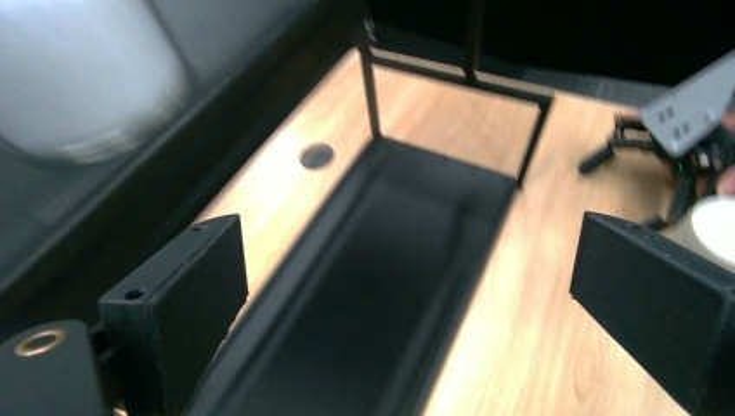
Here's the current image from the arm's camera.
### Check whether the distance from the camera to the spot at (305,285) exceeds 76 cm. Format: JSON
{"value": false}

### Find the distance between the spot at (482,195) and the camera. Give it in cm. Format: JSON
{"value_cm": 46.1}

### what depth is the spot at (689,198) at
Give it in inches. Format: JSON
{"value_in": 15.6}

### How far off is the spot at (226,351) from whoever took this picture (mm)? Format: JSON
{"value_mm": 386}

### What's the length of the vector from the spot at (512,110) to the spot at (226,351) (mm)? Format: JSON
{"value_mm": 485}

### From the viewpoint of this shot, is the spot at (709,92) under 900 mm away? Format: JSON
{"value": true}

